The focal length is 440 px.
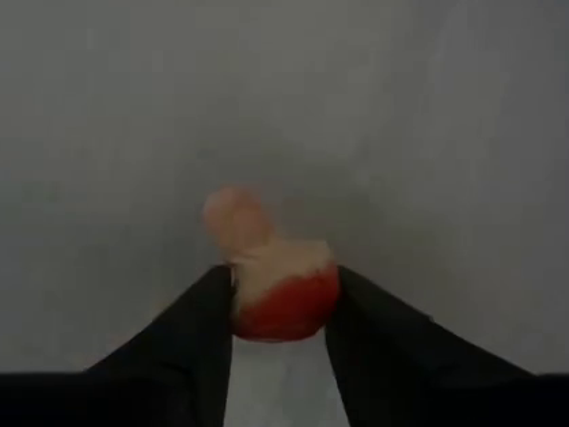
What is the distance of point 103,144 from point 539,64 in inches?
5.29

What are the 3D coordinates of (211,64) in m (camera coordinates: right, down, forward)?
(-0.022, -0.044, 0.128)

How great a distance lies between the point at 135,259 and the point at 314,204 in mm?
57

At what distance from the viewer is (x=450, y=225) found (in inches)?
5.55

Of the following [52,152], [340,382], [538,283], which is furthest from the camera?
[538,283]

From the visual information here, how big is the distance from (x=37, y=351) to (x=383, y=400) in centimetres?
10.7

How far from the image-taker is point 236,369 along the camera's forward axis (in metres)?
0.14

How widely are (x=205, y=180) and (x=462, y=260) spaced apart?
8.3 cm

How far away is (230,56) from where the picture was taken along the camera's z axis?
12.9 centimetres

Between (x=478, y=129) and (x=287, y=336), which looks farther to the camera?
(x=478, y=129)

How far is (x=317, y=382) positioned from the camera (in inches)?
5.48

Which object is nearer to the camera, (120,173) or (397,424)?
(397,424)

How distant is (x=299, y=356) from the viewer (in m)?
0.14

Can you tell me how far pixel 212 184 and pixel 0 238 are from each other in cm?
6.6

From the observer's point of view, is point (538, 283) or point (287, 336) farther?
point (538, 283)

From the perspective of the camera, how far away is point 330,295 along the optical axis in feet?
0.32

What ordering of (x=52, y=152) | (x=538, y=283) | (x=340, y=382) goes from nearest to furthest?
(x=340, y=382) < (x=52, y=152) < (x=538, y=283)

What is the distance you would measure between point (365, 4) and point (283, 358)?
0.11 meters

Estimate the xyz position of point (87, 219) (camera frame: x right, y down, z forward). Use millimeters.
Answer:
(-59, 2, 127)

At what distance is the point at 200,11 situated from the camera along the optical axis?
12.7 cm

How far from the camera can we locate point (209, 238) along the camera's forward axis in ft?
0.43

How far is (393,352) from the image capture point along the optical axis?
70 mm

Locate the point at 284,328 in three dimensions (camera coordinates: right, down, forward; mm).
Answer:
(0, 24, 94)
